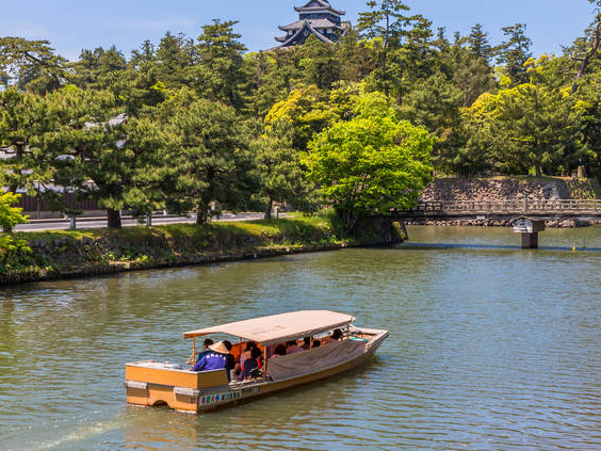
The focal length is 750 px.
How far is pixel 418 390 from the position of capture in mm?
20310

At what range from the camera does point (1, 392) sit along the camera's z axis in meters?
20.3

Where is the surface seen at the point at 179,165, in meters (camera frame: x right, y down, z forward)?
(-8.40, -4.15, 52.34)

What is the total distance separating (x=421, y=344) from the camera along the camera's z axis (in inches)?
1025

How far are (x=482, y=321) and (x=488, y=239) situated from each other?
44127 millimetres

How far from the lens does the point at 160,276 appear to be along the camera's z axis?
44734mm

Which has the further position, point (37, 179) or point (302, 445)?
point (37, 179)

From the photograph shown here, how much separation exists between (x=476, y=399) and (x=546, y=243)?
51.6 metres

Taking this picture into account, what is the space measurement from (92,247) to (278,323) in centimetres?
2688

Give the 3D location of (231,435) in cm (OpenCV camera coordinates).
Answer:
(-155, 473, 1703)

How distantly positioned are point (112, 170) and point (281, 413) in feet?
102

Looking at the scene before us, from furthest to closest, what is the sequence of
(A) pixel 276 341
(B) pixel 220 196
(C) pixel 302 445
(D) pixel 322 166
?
(D) pixel 322 166
(B) pixel 220 196
(A) pixel 276 341
(C) pixel 302 445

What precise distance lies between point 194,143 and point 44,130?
1226 cm

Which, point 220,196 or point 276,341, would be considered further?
point 220,196

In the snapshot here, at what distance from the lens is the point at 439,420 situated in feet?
57.8

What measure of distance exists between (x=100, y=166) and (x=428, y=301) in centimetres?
2228

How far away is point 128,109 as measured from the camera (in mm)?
49738

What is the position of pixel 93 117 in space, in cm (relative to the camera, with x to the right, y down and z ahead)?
(-1318, -685, 4799)

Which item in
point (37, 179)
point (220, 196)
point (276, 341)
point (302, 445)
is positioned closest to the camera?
point (302, 445)

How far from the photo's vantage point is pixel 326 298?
36.6 metres

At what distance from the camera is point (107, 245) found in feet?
154

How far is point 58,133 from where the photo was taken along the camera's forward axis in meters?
43.8

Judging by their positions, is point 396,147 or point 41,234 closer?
point 41,234
